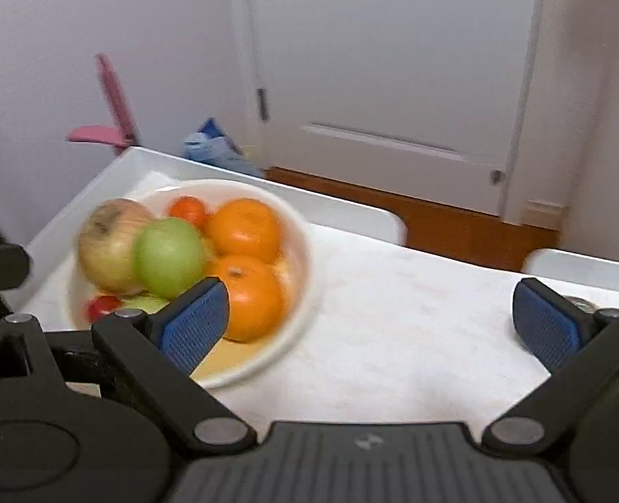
As for pixel (79, 133) and pixel (594, 6), the farther away is pixel (594, 6).
As for pixel (496, 283) and pixel (33, 194), the farther away is pixel (33, 194).
As for pixel (312, 181) and pixel (584, 225), the farther away is pixel (312, 181).
